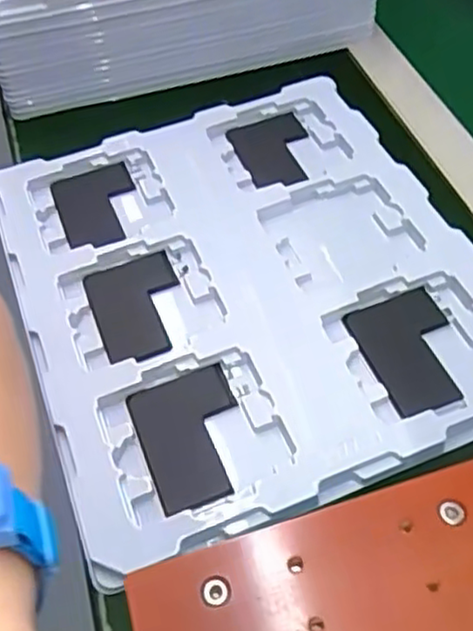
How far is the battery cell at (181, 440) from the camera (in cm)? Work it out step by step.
Edge pixels: (171, 380), (214, 501)
Real size: about 7.1 cm
Size in pixels = sqrt((214 - 171)^2 + (501 - 380)^2) = 128 px
Focal length: about 680 px
Depth = focal length * real size / size in pixels = 680 * 7.1 / 128 = 37.7 cm
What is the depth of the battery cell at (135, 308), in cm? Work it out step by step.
Edge pixels: (123, 264), (154, 355)
Real size: about 6.1 cm
Size in pixels = sqrt((154 - 123)^2 + (355 - 264)^2) = 96 px
Depth = focal length * real size / size in pixels = 680 * 6.1 / 96 = 43.2 cm
